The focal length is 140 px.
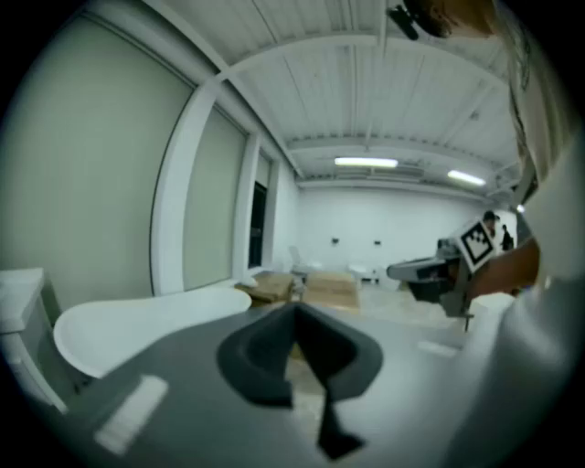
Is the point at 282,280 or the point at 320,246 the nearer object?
the point at 282,280

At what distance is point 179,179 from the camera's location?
0.876 meters

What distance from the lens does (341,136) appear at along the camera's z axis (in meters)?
2.051

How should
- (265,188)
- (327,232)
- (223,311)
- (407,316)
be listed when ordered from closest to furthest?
(223,311), (407,316), (265,188), (327,232)

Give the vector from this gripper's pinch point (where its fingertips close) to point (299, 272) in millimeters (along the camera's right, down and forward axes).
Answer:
(98, 637, 2250)

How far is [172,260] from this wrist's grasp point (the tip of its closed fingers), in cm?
123.3

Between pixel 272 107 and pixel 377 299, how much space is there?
11.874 feet

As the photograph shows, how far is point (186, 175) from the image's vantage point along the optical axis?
92.8 cm

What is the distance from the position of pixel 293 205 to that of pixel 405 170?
9.268 ft

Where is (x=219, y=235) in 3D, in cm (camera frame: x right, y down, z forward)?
(-87.9, 2.1, 153.4)

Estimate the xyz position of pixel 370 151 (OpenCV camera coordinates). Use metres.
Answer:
(1.237, -1.321, 1.843)

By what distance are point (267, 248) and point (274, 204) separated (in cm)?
82.6

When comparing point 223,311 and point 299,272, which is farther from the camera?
point 299,272

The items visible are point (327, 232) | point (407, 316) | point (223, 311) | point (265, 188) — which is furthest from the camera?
point (327, 232)

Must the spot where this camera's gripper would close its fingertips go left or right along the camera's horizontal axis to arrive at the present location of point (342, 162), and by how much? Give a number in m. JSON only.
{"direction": "right", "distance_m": 0.921}

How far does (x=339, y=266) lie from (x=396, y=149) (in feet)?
9.468

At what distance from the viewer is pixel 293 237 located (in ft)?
11.689

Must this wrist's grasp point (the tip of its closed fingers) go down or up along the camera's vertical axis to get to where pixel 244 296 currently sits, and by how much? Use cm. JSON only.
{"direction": "down", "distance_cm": 49.3}

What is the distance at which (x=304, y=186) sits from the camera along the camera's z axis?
11.701 feet

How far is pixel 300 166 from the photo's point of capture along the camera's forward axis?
3144 millimetres

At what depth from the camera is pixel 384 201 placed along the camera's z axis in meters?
3.188

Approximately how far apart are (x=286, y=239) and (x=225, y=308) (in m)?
2.145

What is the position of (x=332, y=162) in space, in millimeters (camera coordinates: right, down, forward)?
(903, -1659, 2923)

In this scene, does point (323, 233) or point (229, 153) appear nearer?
point (229, 153)

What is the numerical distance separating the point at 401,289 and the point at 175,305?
147.95 inches

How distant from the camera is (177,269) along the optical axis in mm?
912

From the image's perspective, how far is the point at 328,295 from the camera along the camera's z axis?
1.242m
